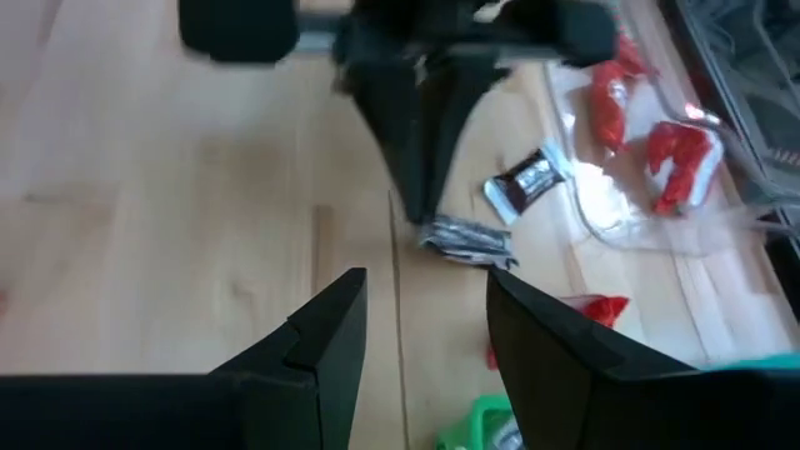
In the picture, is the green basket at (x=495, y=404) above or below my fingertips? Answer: below
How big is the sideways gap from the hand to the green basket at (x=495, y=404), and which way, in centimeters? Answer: 2.5 cm right
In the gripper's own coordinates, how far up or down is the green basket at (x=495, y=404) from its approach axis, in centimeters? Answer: 5.9 cm down
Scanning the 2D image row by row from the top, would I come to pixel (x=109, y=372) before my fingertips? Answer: no
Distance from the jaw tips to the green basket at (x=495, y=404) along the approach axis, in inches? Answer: about 0.8 in
